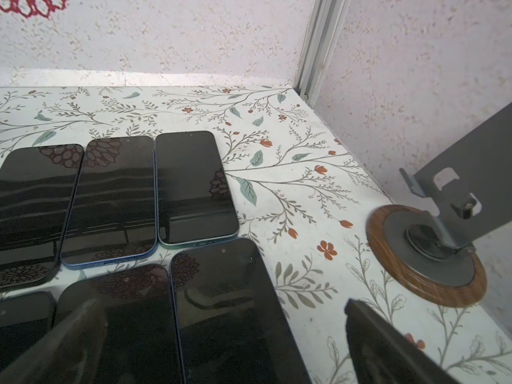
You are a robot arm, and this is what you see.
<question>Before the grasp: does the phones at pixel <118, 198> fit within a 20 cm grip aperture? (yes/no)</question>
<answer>Yes</answer>
